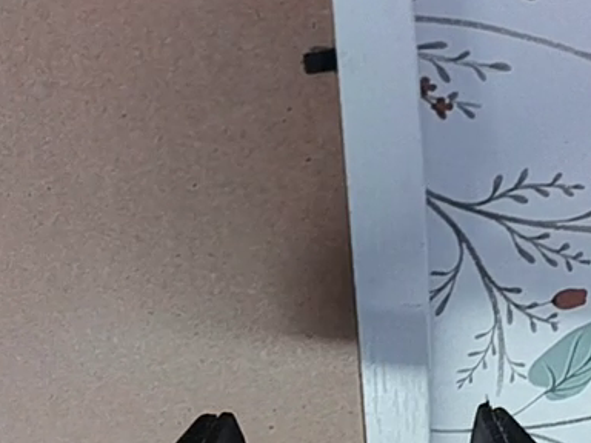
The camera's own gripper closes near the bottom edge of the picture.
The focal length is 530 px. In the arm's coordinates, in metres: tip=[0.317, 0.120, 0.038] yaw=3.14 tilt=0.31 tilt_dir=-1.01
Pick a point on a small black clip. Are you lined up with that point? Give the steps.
Small black clip: pixel (322, 57)
Going straight down, the gripper lands at: (365, 384)
Error right in the image ~ -0.008 m
Error up in the image ~ 0.072 m
Image right, in the arm's axes = (cos(yaw), sin(yaw)) = (cos(3.14), sin(3.14)) = (-1.000, 0.002)
Image up, in the arm's axes = (-sin(yaw), cos(yaw)) = (-0.002, -1.000)
Move = error right * image right + error up * image up = -0.008 * (-1.000, 0.002) + 0.072 * (-0.002, -1.000) = (0.008, -0.072) m
Target = tip + move = (0.317, 0.120) + (0.008, -0.072) = (0.325, 0.048) m
Distance to move = sqrt(0.008**2 + (-0.072)**2) = 0.072 m
Lined up (within 0.02 m)? 0.072 >= 0.02, so no
